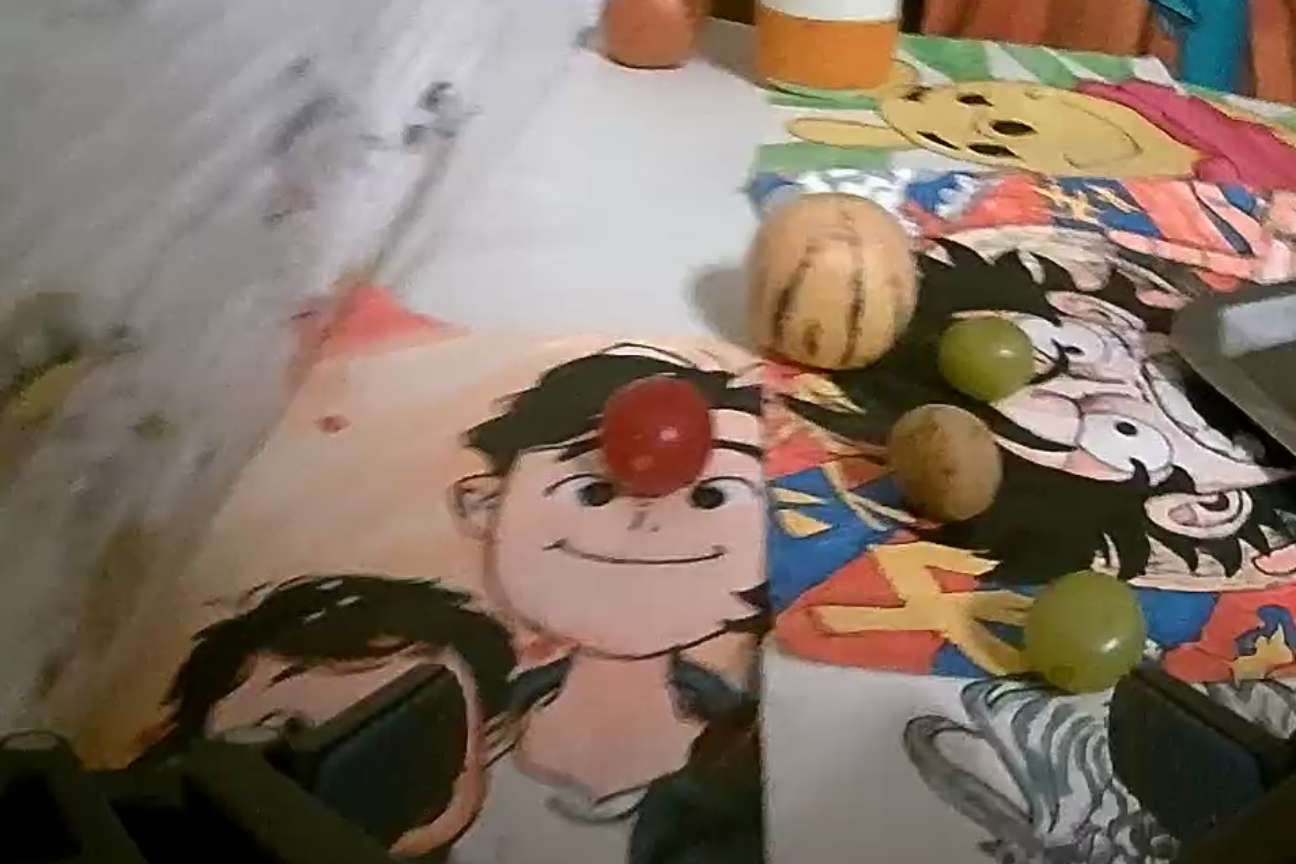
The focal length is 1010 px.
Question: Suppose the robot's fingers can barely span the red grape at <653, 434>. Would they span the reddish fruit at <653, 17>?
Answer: no

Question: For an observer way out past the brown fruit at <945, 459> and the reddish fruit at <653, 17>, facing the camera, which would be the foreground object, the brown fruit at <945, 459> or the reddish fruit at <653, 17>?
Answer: the reddish fruit

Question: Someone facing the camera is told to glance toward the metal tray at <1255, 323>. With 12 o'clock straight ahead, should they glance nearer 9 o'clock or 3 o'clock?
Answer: 9 o'clock

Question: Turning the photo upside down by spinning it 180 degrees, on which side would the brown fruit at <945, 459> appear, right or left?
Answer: left

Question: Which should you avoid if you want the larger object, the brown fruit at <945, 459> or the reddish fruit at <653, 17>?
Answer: the brown fruit

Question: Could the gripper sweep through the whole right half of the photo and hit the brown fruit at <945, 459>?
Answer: yes

